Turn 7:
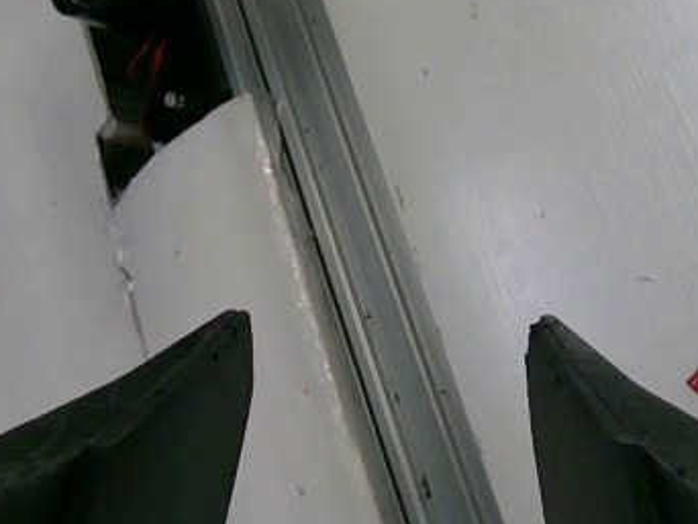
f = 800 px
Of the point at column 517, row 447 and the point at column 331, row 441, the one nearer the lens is the point at column 517, row 447.
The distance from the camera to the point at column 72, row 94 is 24.1 inches.
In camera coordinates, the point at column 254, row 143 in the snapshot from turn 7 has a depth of 19.2 inches.
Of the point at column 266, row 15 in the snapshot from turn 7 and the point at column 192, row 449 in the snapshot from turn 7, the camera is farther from the point at column 266, row 15 in the snapshot from turn 7.
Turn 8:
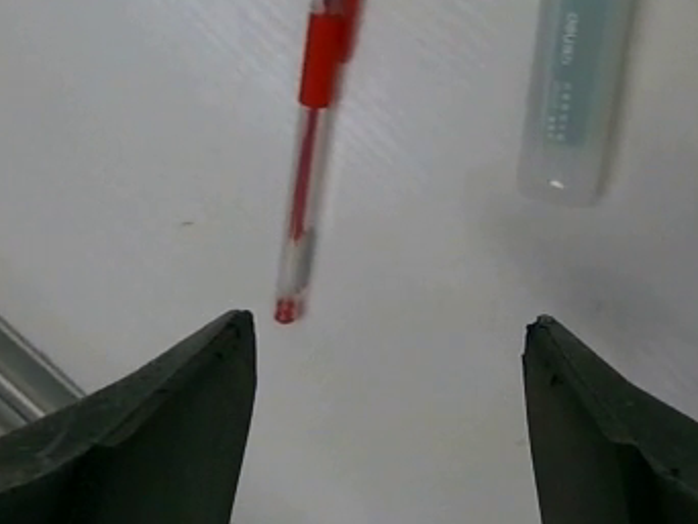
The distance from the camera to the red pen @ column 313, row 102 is 10.0 inches.
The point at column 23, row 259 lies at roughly 13.5 inches from the camera.
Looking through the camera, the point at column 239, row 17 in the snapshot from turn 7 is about 20.2 inches away.
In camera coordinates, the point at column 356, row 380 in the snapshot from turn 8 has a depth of 11.8 inches.
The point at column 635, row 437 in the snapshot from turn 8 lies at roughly 3.4 inches from the camera.
